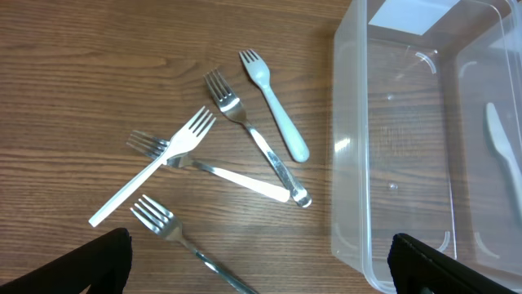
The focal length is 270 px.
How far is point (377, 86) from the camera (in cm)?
35.9
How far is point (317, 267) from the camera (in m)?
0.294
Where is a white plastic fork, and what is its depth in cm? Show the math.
Location: (254, 64)
Opposite edges: (247, 49), (305, 160)
Span in the image = sqrt((305 - 247)^2 + (160 - 49)^2) = 125 px
Physical span: about 15.8 cm
Distance from the camera = focal length * physical span / span in the image = 270 * 15.8 / 125 = 34.1 cm
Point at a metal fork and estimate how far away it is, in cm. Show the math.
Location: (227, 100)
Opposite edges: (206, 74), (308, 205)
Span in the image = sqrt((308 - 206)^2 + (205 - 74)^2) = 166 px
Physical span: about 20.1 cm
Distance from the camera = focal length * physical span / span in the image = 270 * 20.1 / 166 = 32.7 cm
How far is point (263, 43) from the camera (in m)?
0.349
